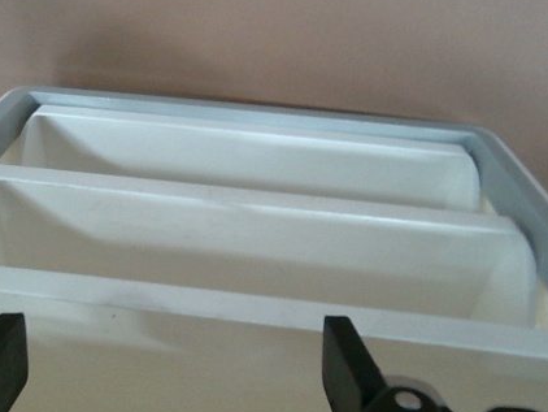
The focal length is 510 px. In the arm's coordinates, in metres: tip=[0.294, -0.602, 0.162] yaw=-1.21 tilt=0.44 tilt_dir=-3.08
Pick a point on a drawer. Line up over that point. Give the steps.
Drawer: at (178, 348)
Going straight down, the gripper lands at: (178, 328)
Error right in the image ~ 0.000 m
Error up in the image ~ -0.009 m
Image right, in the arm's axes = (cos(yaw), sin(yaw)) = (cos(-1.21), sin(-1.21)) = (0.353, -0.936)
Image up, in the arm's axes = (-sin(yaw), cos(yaw)) = (0.936, 0.353)
Move = error right * image right + error up * image up = 0.000 * (0.353, -0.936) + (-0.009) * (0.936, 0.353) = (-0.008, -0.003) m
New position = tip + move = (0.294, -0.602) + (-0.008, -0.003) = (0.286, -0.605) m
Length of the move = sqrt((-0.008)**2 + (-0.003)**2) = 0.009 m
Lined up before moving (within 0.02 m)? 0.009 < 0.02, so yes
